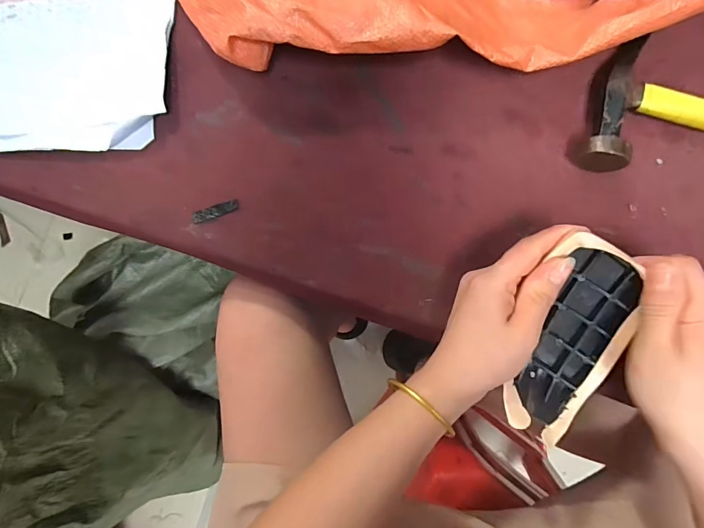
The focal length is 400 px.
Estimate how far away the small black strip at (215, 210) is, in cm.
34.3
